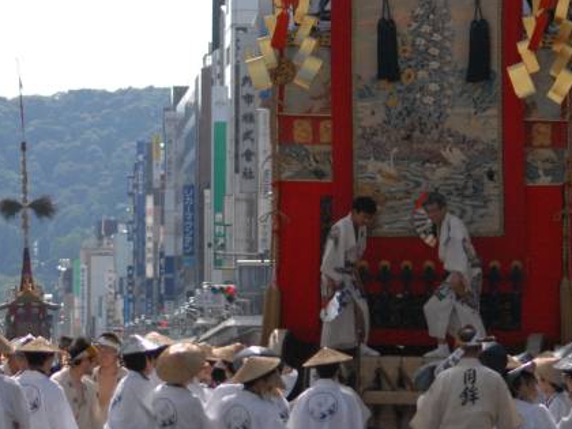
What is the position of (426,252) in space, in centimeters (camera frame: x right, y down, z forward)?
(147, 40, 2475)

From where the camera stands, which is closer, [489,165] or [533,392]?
[533,392]

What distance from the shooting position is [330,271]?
23.7 metres

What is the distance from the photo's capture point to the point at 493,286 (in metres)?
24.6

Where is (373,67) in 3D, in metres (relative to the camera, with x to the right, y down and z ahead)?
(0.92, -1.55, 24.89)

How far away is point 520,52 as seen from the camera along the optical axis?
2449 centimetres

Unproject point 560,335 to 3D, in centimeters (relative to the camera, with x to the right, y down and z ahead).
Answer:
(284, 126, 2454)

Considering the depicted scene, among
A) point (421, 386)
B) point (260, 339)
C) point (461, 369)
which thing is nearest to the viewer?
point (461, 369)

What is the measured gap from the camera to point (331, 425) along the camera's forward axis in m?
18.9

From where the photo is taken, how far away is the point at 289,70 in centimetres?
2512

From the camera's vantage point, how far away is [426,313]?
932 inches

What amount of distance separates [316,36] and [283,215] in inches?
76.8

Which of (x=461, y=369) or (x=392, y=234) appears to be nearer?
(x=461, y=369)

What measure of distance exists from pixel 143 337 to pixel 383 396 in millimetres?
4777

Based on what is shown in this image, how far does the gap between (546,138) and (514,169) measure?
0.50m

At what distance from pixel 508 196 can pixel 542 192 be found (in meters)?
0.38

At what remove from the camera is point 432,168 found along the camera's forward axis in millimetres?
24719

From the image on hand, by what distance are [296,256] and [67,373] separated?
3.80 m

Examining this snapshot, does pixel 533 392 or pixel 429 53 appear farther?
pixel 429 53

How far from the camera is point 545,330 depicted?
2463 centimetres

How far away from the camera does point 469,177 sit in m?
24.7

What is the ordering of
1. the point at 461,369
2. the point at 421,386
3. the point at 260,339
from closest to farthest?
the point at 461,369
the point at 421,386
the point at 260,339

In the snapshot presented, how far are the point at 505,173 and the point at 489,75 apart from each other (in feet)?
3.40
